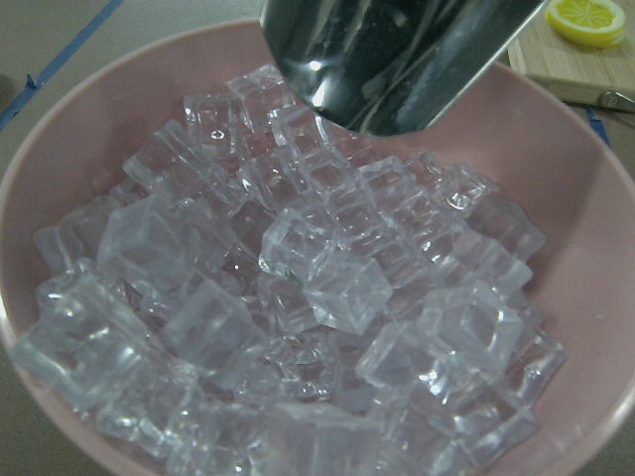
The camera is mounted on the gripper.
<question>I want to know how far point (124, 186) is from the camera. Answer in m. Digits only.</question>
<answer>0.195</answer>
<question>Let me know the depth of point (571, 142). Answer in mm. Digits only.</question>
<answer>181</answer>
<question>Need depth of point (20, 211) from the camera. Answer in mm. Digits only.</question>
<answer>152</answer>
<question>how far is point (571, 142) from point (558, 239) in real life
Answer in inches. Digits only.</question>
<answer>1.5</answer>
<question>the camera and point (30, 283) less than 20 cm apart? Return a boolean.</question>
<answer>true</answer>
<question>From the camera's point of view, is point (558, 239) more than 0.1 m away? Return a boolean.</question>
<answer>true</answer>
